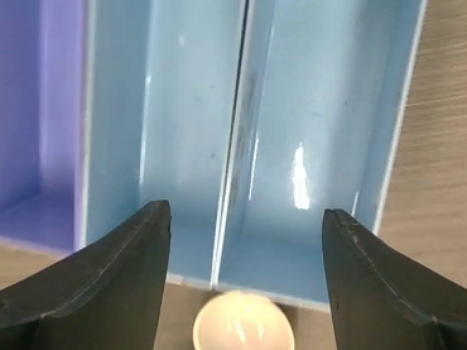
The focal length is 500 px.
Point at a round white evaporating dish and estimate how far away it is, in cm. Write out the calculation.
Position in the image: (244, 343)
Edges: (193, 339), (293, 339)
Span in pixels = 293 − 193 = 100 px
Actual span ≈ 6.4 cm
Depth = focal length × actual span / span in pixels = 500 × 6.4 / 100 = 32.0 cm
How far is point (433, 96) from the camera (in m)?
0.277
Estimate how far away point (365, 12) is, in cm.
27.1
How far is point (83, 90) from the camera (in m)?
0.238
